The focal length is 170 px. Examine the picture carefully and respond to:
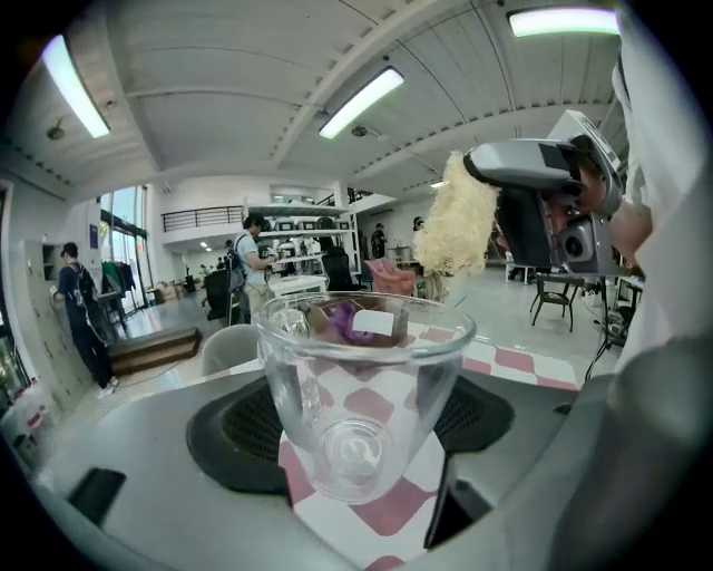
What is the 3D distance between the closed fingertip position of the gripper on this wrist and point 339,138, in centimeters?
324.0

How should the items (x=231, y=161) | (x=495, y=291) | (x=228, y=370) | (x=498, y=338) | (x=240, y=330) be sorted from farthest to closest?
(x=495, y=291), (x=231, y=161), (x=498, y=338), (x=240, y=330), (x=228, y=370)

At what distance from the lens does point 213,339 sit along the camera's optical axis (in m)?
0.52

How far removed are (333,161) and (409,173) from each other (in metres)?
1.90

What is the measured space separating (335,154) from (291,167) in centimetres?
89.6

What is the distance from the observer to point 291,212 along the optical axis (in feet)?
8.79

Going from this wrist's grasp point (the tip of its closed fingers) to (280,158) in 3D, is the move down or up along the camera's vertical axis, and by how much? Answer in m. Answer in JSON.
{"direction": "up", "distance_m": 2.120}

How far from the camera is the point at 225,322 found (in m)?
2.43

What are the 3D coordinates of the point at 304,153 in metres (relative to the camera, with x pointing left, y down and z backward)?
(0.955, -2.373, -2.505)

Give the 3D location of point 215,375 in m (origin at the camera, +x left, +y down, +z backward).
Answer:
(0.338, 0.216, -0.300)

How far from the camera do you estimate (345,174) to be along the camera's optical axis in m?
3.47

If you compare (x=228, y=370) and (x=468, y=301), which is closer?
(x=228, y=370)

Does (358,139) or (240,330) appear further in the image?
(358,139)

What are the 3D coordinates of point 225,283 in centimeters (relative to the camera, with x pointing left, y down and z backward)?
(205.4, -1.3, -222.3)

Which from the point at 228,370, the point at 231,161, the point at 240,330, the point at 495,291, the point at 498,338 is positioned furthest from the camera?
the point at 495,291

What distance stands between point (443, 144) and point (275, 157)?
2.84 meters

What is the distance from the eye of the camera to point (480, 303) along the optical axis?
2.54 metres

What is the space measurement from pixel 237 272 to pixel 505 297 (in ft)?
14.30

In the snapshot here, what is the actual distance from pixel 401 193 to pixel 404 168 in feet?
4.57

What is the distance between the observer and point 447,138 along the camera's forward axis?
1990mm

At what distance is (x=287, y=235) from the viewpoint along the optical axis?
2628 millimetres

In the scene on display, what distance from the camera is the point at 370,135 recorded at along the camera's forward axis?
2.19 metres

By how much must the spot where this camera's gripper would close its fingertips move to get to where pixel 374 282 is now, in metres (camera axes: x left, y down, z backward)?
(-0.281, -0.086, -2.695)

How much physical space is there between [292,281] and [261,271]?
14.71 inches

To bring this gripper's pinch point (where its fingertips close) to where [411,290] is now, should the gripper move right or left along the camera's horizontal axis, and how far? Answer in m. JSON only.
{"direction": "right", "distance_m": 0.861}

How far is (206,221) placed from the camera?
18.417 feet
